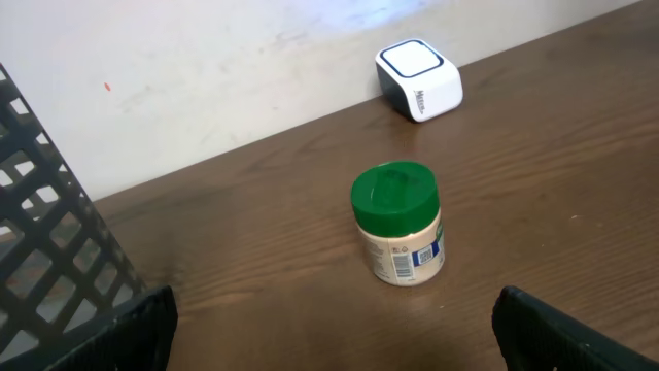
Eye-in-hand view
The Euclidean distance from the gripper fingertips to the barcode at <401, 265> is 7 in.
